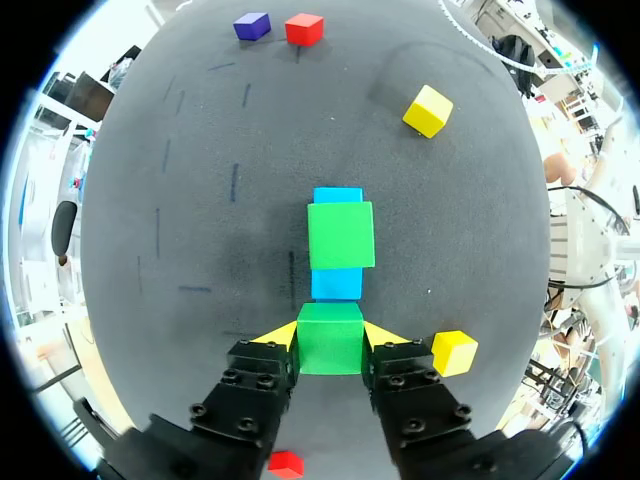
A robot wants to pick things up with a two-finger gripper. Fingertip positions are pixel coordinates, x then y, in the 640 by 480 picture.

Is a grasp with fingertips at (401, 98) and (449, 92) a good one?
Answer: No

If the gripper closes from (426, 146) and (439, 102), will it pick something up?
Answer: Yes

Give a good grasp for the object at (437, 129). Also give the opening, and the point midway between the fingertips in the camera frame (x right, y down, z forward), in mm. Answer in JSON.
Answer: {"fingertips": [[398, 100], [447, 132]], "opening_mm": 52, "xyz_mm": [84, -114, 149]}

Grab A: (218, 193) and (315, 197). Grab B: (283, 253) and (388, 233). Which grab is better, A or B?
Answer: B

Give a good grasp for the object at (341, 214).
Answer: [[292, 239], [379, 236]]

